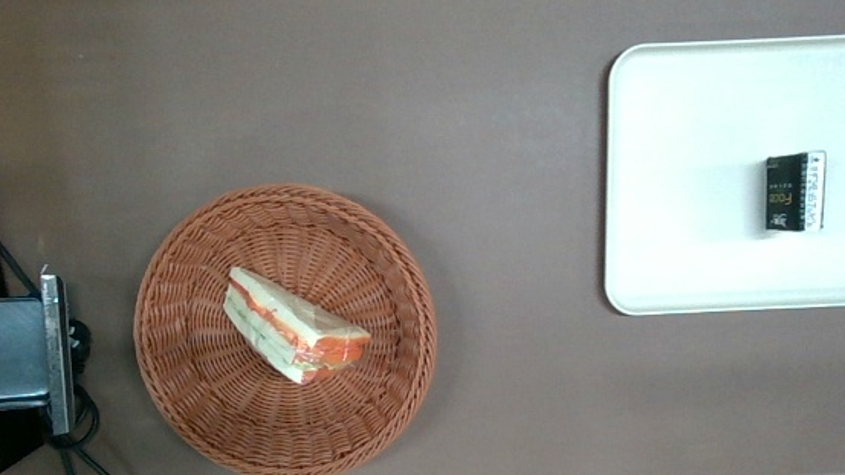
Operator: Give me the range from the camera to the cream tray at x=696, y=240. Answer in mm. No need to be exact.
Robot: 610
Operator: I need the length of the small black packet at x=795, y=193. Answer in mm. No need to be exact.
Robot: 73
